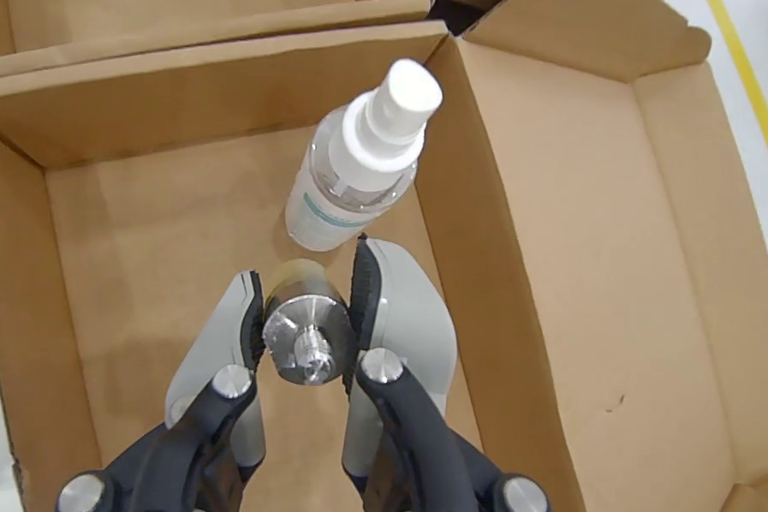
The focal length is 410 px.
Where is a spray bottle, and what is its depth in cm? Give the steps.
Location: (358, 170)
Opposite edges: (323, 118), (401, 195)
Apparent size = √((401 − 323)² + (195 − 118)²) = 110 px
Actual size ≈ 3.7 cm
Depth = focal length × actual size / apparent size = 410 × 3.7 / 110 = 13.8 cm
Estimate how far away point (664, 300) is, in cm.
25.3
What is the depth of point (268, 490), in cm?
21.5
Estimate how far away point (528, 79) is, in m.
0.211
